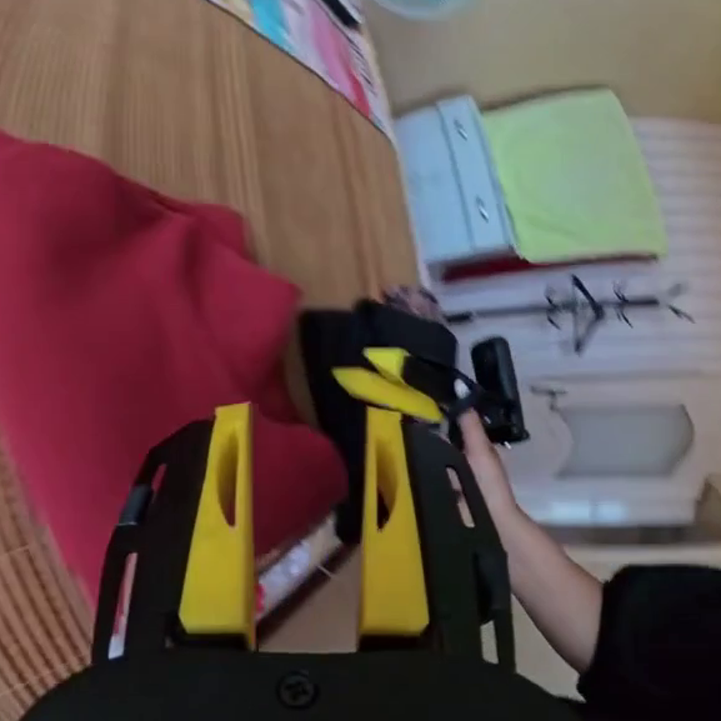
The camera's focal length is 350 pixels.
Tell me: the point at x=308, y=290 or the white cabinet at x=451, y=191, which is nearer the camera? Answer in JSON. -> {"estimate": "point at x=308, y=290"}
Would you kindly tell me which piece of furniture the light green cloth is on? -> The light green cloth is on the white cabinet with drawers.
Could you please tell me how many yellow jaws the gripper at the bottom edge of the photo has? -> It has two yellow jaws.
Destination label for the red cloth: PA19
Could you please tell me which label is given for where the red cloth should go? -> The red cloth should go to PA19.
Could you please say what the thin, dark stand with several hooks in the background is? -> A coat rack.
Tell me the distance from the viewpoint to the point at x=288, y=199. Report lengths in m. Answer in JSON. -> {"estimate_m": 0.49}
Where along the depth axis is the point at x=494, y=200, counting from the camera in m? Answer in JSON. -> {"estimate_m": 1.76}
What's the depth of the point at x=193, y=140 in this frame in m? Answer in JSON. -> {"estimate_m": 0.34}
